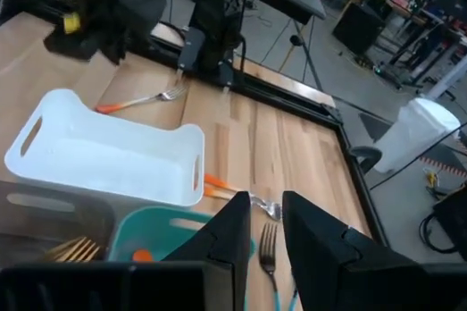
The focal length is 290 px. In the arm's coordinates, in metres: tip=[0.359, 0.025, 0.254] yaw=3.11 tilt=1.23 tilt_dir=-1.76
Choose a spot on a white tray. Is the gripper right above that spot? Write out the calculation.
White tray: pixel (102, 150)
Going straight down, the gripper lands: below the picture
Gap right in the picture: about -0.116 m
Gap up in the picture: about 0.236 m
Picture right, in the arm's axes = (cos(yaw), sin(yaw)) = (cos(3.11), sin(3.11)) = (-1.000, 0.032)
Picture up, in the arm's axes = (-sin(yaw), cos(yaw)) = (-0.032, -1.000)
Move = gap right * picture right + gap up * picture up = -0.116 * (-1.000, 0.032) + 0.236 * (-0.032, -1.000) = (0.108, -0.240) m
Target = tip + move = (0.359, 0.025) + (0.108, -0.240) = (0.467, -0.215) m
Distance to move = sqrt(0.108^2 + (-0.240)^2) = 0.263 m
Lined up (within 0.02 m)? 0.263 >= 0.02, so no
